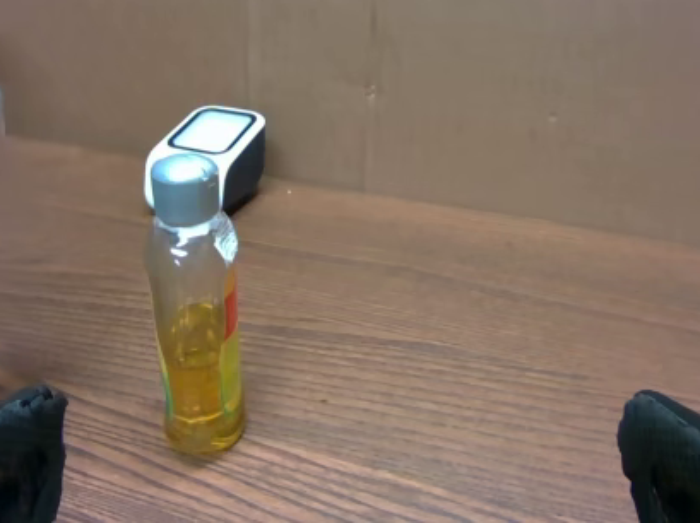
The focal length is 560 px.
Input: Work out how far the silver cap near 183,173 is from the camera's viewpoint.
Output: 25.4 centimetres
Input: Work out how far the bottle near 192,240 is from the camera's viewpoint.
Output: 26.3 centimetres
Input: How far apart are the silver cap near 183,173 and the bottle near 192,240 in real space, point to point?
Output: 3.2 centimetres
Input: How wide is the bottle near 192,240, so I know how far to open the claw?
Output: 4.0 centimetres
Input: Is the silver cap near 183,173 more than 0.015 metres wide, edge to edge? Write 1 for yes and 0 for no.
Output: 1
